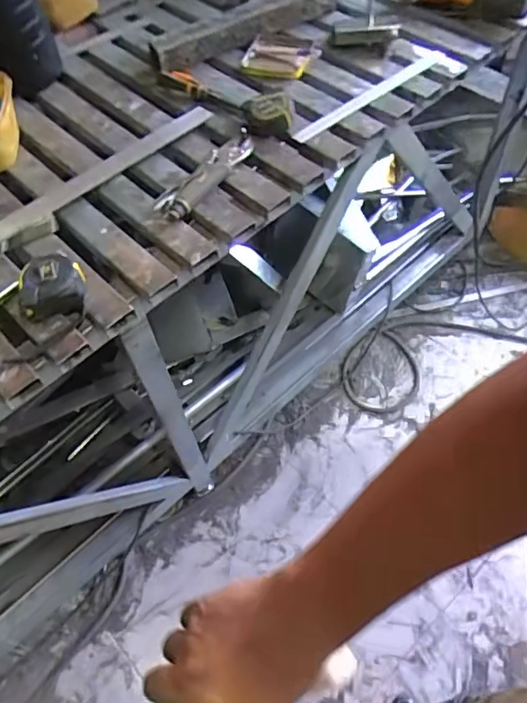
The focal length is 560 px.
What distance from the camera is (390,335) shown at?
5.552 feet

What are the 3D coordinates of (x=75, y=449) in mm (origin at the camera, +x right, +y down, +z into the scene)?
(-523, 271, 1562)

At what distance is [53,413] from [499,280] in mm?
1391

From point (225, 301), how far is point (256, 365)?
9.46 inches

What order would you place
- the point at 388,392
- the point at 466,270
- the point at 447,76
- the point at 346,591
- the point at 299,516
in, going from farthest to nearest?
the point at 466,270 → the point at 388,392 → the point at 299,516 → the point at 447,76 → the point at 346,591

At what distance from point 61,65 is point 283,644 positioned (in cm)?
108.5

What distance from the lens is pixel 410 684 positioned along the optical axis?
1.238m

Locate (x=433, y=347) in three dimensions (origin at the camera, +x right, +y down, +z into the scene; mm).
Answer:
(510, -11, 1689)

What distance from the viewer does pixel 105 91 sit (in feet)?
3.445

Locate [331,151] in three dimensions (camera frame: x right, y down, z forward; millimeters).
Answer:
(113, -331, 930)

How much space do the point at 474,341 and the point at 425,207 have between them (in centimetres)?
50.8

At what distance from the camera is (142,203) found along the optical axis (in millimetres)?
878

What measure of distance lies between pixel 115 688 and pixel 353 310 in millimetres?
1110

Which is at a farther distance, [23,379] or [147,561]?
[147,561]

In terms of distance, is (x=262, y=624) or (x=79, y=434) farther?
(x=79, y=434)

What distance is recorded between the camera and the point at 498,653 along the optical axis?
1.251 metres

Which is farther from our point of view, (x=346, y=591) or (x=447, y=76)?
(x=447, y=76)

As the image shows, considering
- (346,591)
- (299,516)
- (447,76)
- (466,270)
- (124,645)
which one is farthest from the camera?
(466,270)

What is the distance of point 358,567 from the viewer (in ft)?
1.242

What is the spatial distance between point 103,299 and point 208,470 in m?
0.723

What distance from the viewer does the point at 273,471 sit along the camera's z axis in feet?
5.091

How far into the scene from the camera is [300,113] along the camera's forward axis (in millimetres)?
974

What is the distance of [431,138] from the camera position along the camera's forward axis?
176.2 cm
